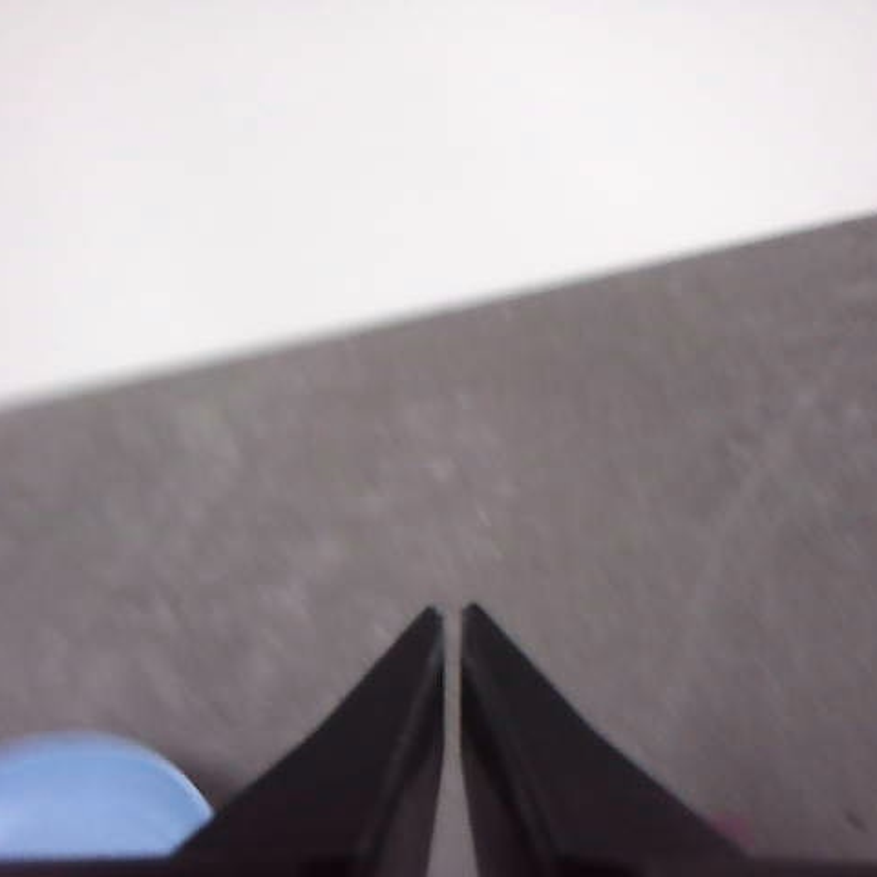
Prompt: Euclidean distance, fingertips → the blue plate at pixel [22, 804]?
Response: 0.281 metres.

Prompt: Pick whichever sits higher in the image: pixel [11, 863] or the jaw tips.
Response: The jaw tips.

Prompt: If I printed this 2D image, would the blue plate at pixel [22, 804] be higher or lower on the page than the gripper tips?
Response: Lower.

